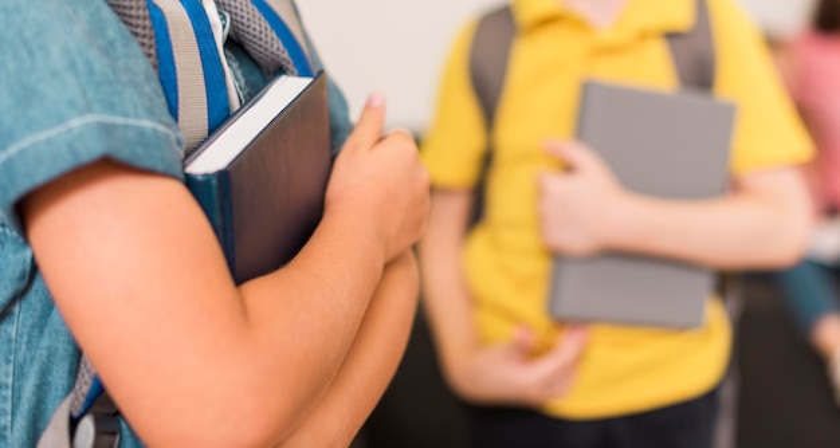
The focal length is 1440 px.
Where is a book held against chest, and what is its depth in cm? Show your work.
Pixel: (265, 176)
Edges: (235, 281), (297, 77)
Size in the image = sqrt((297 - 235)^2 + (281 - 77)^2) = 213 px
Real size ≈ 14.2 cm
Distance from the camera = focal length * real size / size in the image = 1440 * 14.2 / 213 = 96.0 cm
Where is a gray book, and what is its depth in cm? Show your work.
Pixel: (656, 169)
Edges: (621, 322), (670, 94)
Size in the image = sqrt((670 - 621)^2 + (322 - 94)^2) = 233 px
Real size ≈ 24.4 cm
Distance from the camera = focal length * real size / size in the image = 1440 * 24.4 / 233 = 150.8 cm
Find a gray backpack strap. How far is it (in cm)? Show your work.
Pixel: (489, 81)
Edges: (478, 220), (499, 8)
Size in the image = sqrt((499 - 478)^2 + (220 - 8)^2) = 213 px
Real size ≈ 22.9 cm
Distance from the camera = focal length * real size / size in the image = 1440 * 22.9 / 213 = 154.8 cm
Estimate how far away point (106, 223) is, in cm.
86.2
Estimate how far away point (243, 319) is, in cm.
88.8
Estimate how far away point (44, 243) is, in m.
0.87
